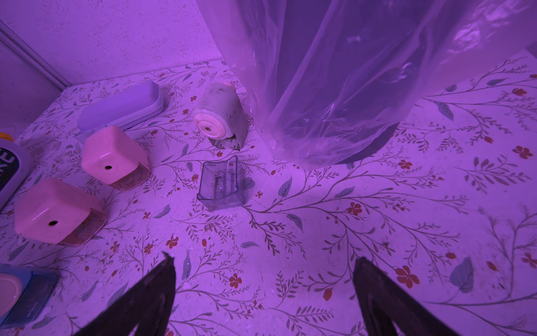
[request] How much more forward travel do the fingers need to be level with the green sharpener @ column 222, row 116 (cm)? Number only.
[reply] 19.4
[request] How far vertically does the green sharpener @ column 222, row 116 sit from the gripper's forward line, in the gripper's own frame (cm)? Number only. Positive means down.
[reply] -2.9
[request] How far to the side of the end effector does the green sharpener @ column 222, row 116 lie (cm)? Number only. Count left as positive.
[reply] +6.2
